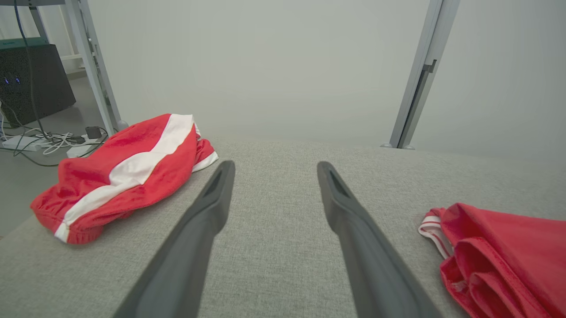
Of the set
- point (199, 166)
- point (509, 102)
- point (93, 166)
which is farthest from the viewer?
point (509, 102)

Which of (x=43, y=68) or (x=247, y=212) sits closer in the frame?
(x=247, y=212)

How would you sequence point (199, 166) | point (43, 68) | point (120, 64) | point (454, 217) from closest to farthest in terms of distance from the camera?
point (454, 217)
point (199, 166)
point (120, 64)
point (43, 68)

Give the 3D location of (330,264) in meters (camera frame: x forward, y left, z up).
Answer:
(0.196, -0.044, -0.101)

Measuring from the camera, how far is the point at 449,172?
337 mm

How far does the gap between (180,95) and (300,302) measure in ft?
2.44

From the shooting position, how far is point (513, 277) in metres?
0.14

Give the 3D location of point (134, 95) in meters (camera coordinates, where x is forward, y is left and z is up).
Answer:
(0.759, 0.529, 0.208)

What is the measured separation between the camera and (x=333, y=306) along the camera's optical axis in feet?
0.55

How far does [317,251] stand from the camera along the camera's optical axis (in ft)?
0.68

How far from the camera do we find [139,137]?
1.051 feet

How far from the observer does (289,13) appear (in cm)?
57.5

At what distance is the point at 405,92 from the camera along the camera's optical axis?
0.63 meters

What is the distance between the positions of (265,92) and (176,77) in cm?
30.0

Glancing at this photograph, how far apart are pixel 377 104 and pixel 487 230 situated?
54.6 cm

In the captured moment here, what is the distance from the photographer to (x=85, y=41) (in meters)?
0.70

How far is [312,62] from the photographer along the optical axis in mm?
625

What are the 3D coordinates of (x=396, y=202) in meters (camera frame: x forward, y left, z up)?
(0.266, -0.141, -0.061)

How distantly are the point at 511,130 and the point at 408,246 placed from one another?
72.6cm

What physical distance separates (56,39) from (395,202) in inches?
134.31

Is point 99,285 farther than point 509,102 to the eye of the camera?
No

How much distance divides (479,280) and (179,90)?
81.6 cm

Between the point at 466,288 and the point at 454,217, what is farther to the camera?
the point at 454,217
